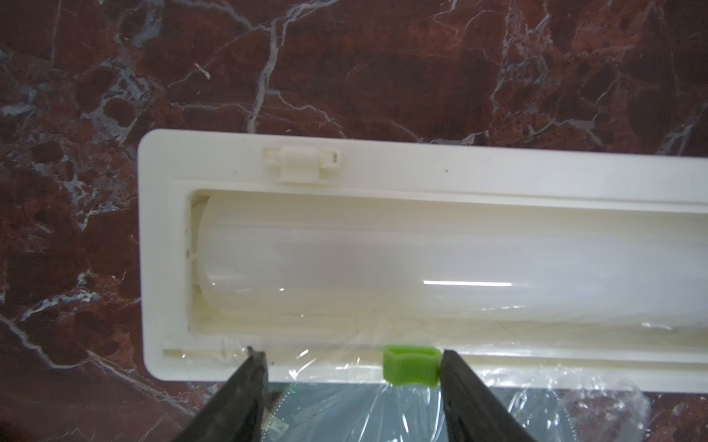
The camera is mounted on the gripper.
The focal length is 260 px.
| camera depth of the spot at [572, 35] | 17 cm |
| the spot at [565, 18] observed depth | 17 cm |
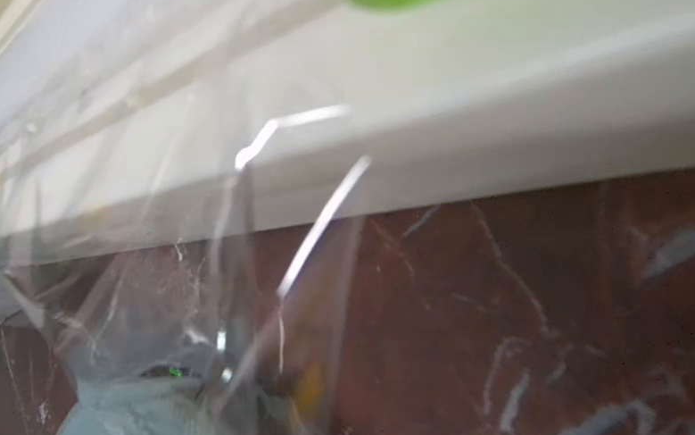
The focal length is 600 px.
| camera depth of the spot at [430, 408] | 14 cm |
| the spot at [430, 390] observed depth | 14 cm |
